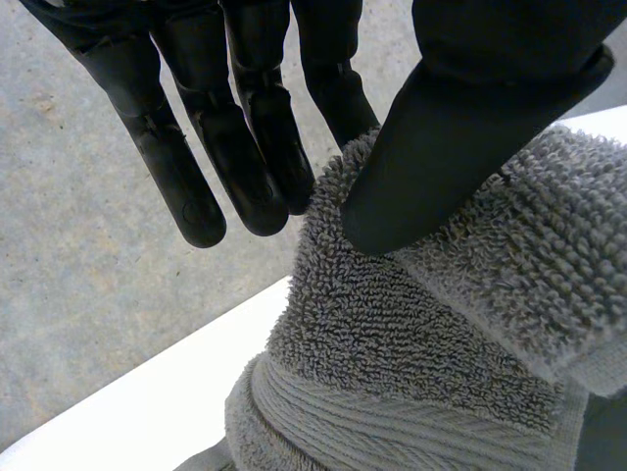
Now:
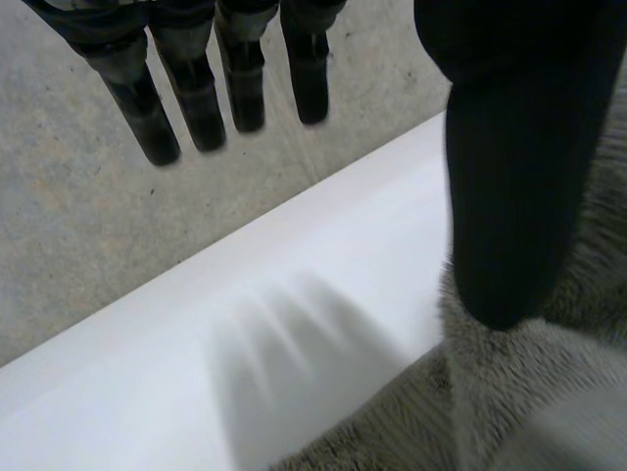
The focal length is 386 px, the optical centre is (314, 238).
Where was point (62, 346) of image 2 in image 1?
[104, 400]
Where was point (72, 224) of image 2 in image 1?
[115, 300]
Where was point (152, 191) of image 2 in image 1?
[178, 273]
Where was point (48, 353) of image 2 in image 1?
[93, 406]
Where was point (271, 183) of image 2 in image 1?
[271, 263]
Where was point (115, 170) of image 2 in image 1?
[150, 258]
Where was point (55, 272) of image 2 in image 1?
[100, 339]
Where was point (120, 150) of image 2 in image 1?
[155, 243]
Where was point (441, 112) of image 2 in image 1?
hidden
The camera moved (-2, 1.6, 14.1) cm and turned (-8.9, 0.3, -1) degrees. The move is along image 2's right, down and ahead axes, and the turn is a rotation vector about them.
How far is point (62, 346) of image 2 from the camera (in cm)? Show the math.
In image 1: (104, 400)
Lens distortion: small
With the camera's turn undone = (104, 400) rotated by (8.9, -0.3, 1) degrees = (110, 330)
Shift in x = 110 - 62 = 48 px
Pixels from centre = 110 - 314 = -204 px
Depth = (focal length · move right - pixels from centre · move ahead) / shift = (386 · (-2) - (-204) · 14.1) / 48 = (-772 - (-2876.4)) / 48 = 2104.4 / 48 = 43.8 cm
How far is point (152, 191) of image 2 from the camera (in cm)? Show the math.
In image 1: (178, 273)
Lens distortion: small
With the camera's turn undone = (178, 273) rotated by (8.9, -0.3, 1) degrees = (176, 211)
Shift in x = 176 - 152 = 24 px
Pixels from centre = 176 - 314 = -138 px
Depth = (focal length · move right - pixels from centre · move ahead) / shift = (386 · (-2) - (-138) · 14.1) / 24 = (-772 - (-1945.8)) / 24 = 1173.8 / 24 = 48.9 cm
